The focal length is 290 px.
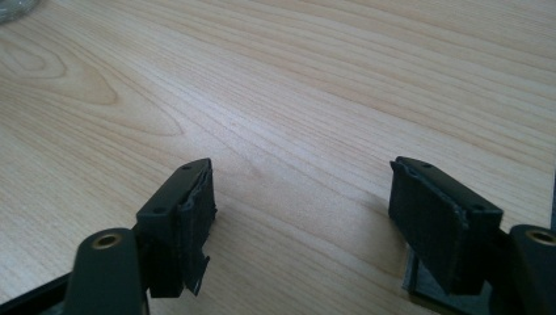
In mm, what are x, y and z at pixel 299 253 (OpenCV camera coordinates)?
(8, 34, 99)

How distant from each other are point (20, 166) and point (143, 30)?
9.3 cm

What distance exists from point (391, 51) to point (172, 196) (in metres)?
0.137

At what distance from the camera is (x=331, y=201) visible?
0.357ft

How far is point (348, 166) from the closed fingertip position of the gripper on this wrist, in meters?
0.021

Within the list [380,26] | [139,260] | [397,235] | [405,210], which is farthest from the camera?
[380,26]

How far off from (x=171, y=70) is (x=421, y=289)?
0.473ft

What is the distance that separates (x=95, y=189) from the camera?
4.42 inches

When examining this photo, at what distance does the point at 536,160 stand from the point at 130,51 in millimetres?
200

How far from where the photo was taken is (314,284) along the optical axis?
94 mm

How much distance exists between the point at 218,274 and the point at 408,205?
0.212 feet

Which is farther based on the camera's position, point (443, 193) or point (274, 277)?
point (274, 277)

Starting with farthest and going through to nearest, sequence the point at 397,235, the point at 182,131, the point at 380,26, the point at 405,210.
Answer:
the point at 380,26 > the point at 182,131 > the point at 397,235 > the point at 405,210

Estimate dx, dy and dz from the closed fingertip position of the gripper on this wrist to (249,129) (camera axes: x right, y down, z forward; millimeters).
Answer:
(-21, -19, 14)

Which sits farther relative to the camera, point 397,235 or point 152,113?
point 152,113

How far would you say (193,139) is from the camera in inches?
4.88

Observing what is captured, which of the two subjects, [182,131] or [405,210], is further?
[182,131]

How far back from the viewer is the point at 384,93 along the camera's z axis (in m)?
0.137

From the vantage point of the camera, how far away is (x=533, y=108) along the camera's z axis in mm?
132

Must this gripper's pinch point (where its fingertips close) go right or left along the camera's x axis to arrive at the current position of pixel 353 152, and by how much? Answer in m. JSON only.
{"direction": "right", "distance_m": 0.023}

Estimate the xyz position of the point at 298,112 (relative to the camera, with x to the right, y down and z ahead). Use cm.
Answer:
(1.0, -2.1, 13.1)

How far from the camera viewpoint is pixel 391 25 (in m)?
0.164

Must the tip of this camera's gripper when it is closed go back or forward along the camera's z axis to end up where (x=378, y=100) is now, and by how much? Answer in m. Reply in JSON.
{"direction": "forward", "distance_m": 0.022}

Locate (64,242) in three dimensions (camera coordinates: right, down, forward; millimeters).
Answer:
(-77, 31, 102)

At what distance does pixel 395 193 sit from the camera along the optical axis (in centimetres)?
8.8

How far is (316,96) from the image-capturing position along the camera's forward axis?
136mm

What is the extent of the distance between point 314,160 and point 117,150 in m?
0.084
